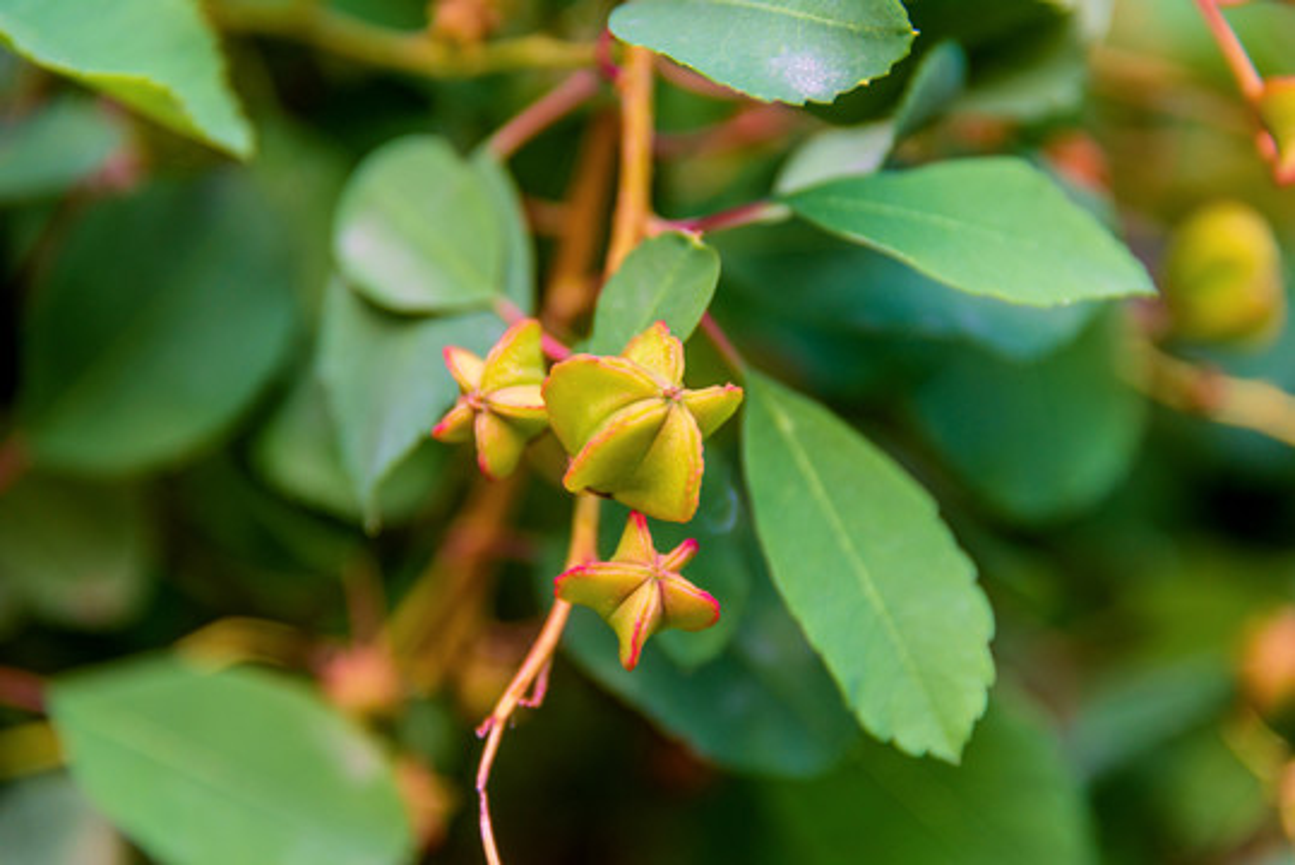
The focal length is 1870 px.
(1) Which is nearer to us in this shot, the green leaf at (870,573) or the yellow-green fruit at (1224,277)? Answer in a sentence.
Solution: Of the green leaf at (870,573) and the yellow-green fruit at (1224,277), the shallower in depth is the green leaf.
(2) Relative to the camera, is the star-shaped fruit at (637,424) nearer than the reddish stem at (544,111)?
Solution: yes
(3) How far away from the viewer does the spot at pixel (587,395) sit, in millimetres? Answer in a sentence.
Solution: The camera is separated from the spot at pixel (587,395) by 123 millimetres.
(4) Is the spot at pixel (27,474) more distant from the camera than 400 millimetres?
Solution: no
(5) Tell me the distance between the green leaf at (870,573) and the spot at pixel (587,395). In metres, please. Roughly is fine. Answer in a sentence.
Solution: The green leaf at (870,573) and the spot at pixel (587,395) are 0.03 metres apart.
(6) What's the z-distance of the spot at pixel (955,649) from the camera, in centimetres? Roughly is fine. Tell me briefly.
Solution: The depth of the spot at pixel (955,649) is 13 centimetres.
